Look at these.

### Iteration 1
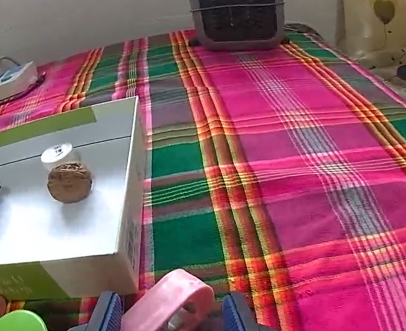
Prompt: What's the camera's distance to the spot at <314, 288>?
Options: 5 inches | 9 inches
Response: 5 inches

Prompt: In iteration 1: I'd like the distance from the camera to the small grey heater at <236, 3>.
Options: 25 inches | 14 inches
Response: 14 inches

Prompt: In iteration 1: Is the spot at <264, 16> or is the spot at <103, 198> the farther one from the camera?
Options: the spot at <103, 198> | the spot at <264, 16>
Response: the spot at <264, 16>


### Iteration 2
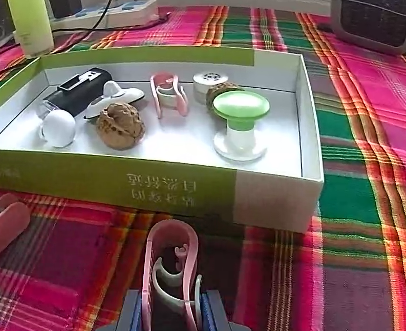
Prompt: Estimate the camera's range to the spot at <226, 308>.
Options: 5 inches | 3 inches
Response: 5 inches

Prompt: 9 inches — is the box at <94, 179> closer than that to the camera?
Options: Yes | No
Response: Yes

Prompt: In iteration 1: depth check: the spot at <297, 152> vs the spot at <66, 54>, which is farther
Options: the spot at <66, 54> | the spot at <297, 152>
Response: the spot at <66, 54>

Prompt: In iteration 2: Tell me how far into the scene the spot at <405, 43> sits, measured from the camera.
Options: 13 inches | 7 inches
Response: 13 inches

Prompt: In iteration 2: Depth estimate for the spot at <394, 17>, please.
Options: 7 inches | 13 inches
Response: 13 inches

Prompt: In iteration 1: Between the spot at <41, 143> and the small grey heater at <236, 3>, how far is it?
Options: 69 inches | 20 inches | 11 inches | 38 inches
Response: 11 inches

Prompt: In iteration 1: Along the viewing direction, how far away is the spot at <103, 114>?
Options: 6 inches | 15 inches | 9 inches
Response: 9 inches

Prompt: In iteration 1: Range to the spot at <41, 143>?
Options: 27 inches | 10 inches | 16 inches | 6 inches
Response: 10 inches

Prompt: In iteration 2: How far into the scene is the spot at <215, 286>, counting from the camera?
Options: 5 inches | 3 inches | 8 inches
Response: 5 inches

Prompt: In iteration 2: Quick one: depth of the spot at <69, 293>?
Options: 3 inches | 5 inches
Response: 5 inches

